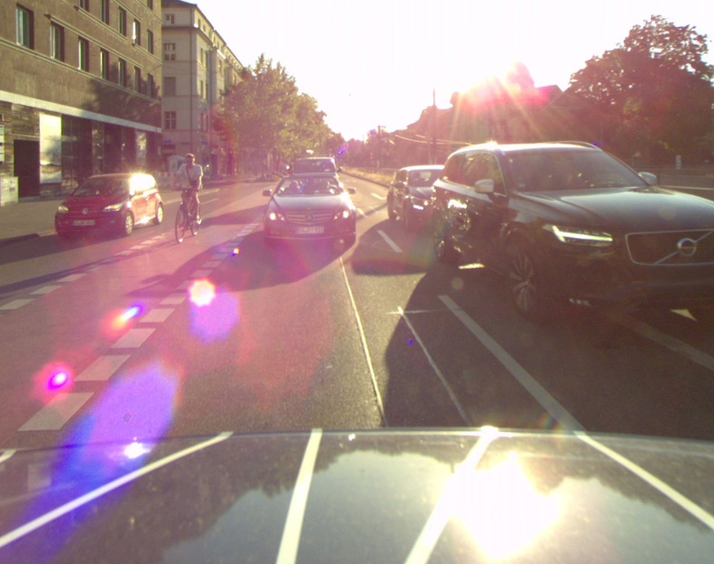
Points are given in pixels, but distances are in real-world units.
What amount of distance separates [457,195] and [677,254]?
120 inches

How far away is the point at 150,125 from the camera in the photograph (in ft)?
110

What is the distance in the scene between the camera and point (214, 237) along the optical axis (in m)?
12.0

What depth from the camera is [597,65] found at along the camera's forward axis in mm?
69306

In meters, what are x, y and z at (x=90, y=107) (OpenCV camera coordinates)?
(-13.94, -8.97, 24.56)

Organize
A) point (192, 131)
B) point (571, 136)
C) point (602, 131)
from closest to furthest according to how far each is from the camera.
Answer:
point (192, 131)
point (571, 136)
point (602, 131)

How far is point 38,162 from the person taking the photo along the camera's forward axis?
800 inches

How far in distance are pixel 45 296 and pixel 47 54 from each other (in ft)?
62.1

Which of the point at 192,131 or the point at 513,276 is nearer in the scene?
the point at 513,276

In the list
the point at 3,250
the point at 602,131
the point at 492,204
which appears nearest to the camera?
the point at 492,204

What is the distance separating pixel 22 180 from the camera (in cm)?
1866

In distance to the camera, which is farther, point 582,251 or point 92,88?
point 92,88

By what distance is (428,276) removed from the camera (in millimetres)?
7693

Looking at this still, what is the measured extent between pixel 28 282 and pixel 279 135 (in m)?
44.1

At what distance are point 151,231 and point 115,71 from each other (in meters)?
19.2

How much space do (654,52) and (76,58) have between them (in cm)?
6733

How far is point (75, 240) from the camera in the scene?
11197 millimetres

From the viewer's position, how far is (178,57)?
151 feet

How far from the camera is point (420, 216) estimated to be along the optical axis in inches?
431

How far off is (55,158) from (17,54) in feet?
16.4

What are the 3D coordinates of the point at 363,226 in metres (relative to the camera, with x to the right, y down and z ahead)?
(0.14, -1.50, 13.52)

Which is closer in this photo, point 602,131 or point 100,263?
point 100,263

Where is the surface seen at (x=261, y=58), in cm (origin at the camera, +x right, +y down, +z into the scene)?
(-946, -2198, 4687)
